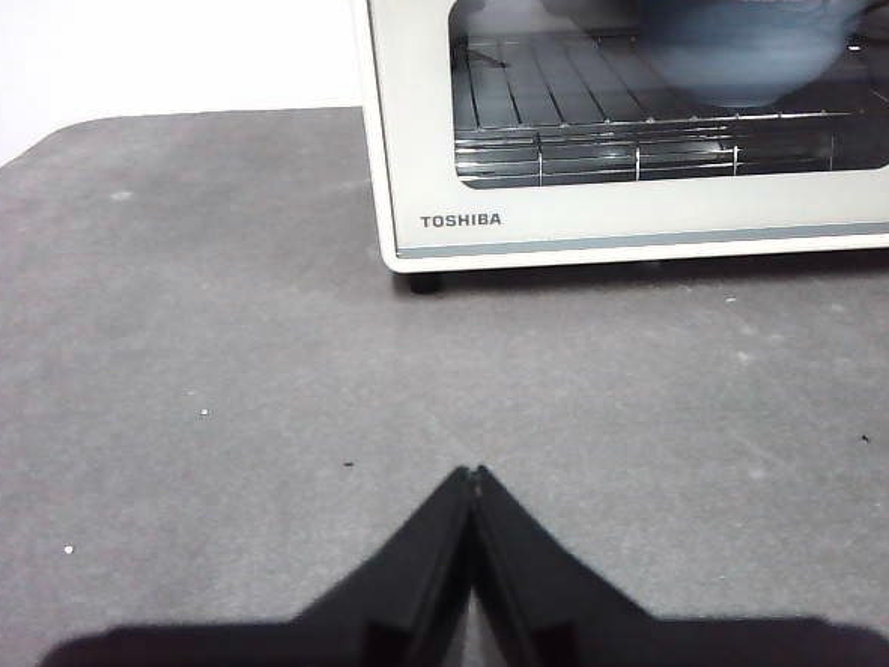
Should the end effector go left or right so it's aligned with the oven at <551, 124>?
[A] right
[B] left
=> A
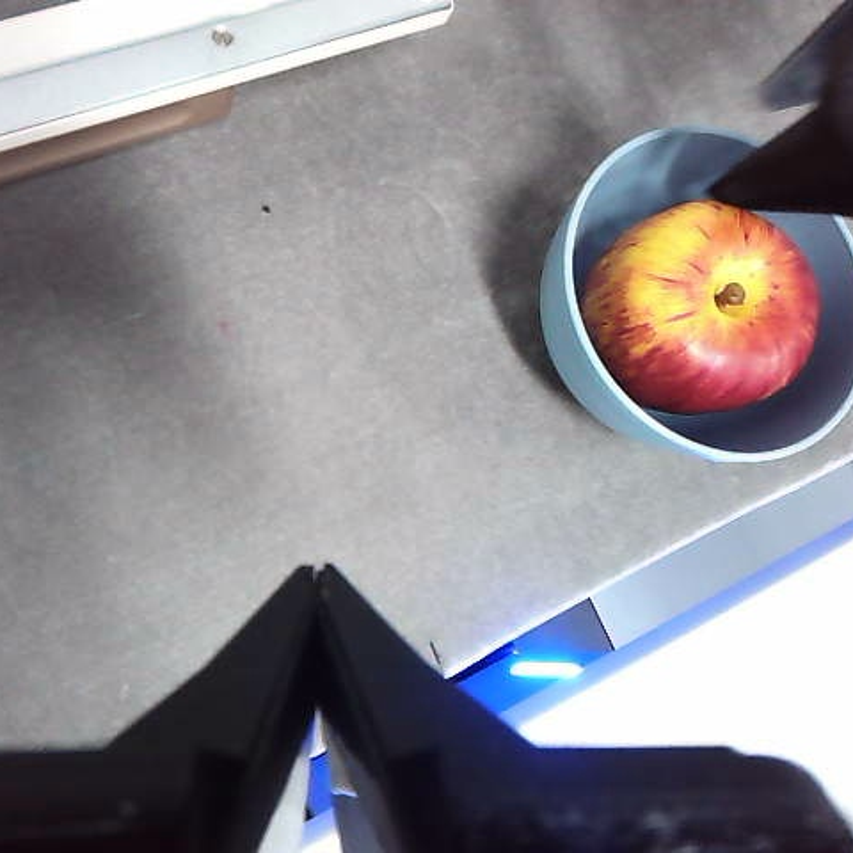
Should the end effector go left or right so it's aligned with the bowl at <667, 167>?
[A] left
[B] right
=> B
